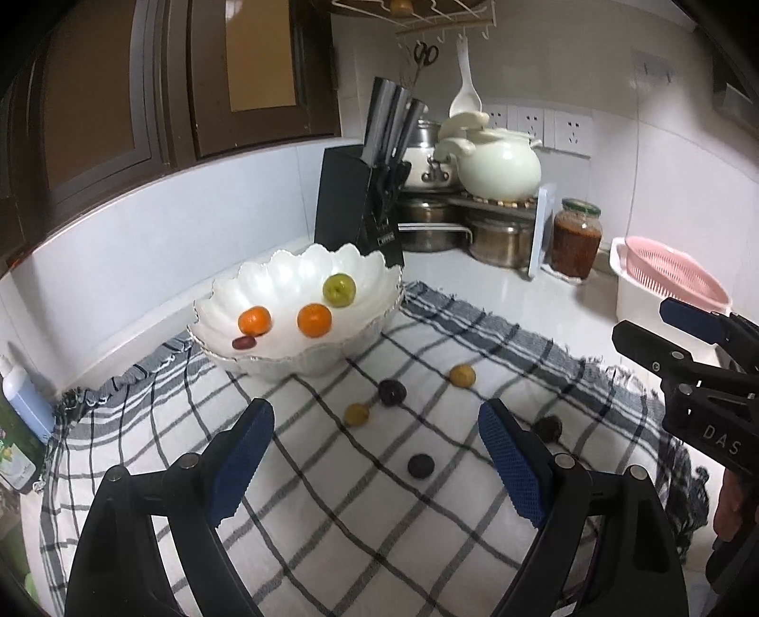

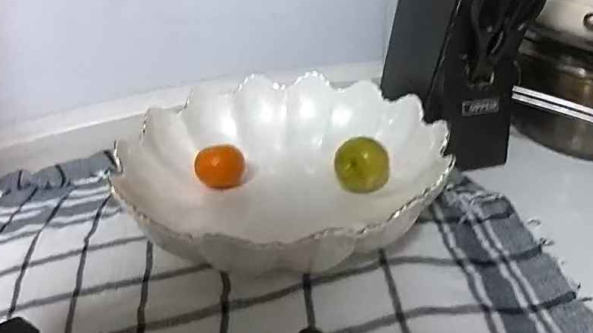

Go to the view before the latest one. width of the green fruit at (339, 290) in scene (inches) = 1.9
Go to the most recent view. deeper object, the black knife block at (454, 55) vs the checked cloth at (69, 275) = black knife block
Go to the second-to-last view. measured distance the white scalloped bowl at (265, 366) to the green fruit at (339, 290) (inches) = 7.0
